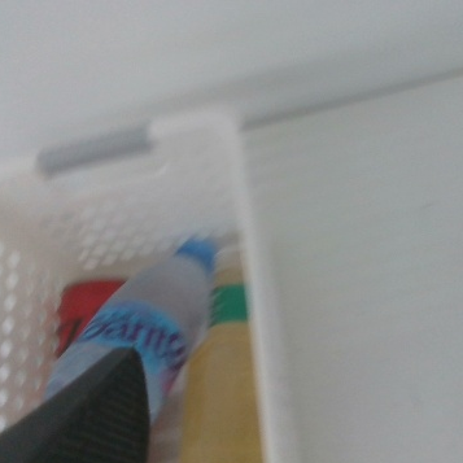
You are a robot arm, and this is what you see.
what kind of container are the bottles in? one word Basket
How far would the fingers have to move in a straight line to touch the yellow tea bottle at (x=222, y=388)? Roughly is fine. 0.25 metres
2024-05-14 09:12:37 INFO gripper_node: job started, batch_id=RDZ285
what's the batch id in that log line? Batch ID is RDZ285
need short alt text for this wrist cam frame A blurry view of bottles in a white plastic basket on a pale surface.
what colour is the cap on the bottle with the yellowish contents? The cap is green.
